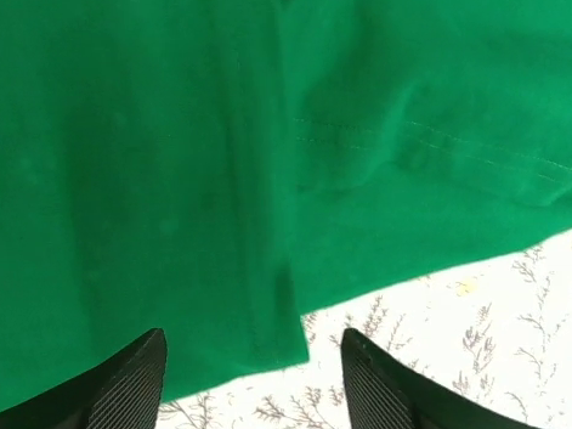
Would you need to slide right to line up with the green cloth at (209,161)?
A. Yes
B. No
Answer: B
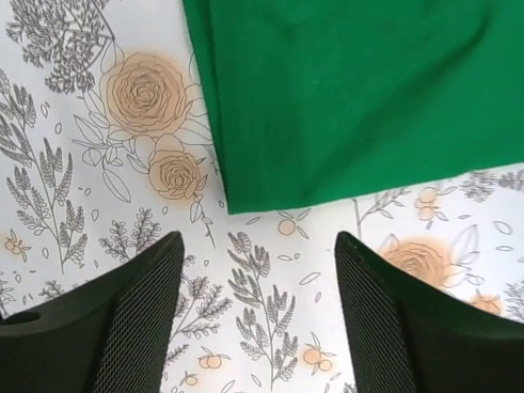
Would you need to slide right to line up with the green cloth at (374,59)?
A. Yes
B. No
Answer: A
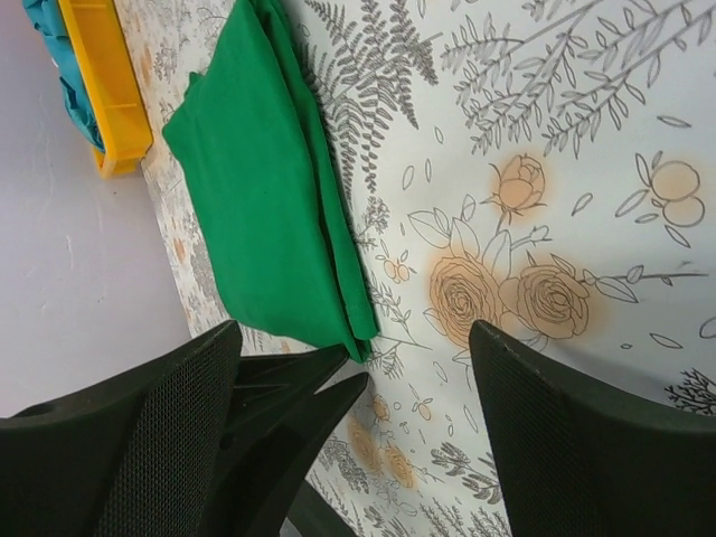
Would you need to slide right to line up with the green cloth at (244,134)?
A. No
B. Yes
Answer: A
